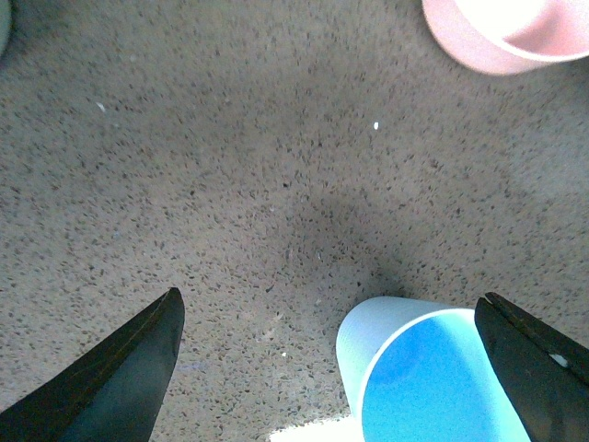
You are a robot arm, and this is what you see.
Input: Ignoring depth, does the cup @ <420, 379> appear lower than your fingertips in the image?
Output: yes
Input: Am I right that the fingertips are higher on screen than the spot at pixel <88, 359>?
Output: yes
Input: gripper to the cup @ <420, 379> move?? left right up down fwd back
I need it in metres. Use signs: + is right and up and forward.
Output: (0.062, -0.108, 0.057)
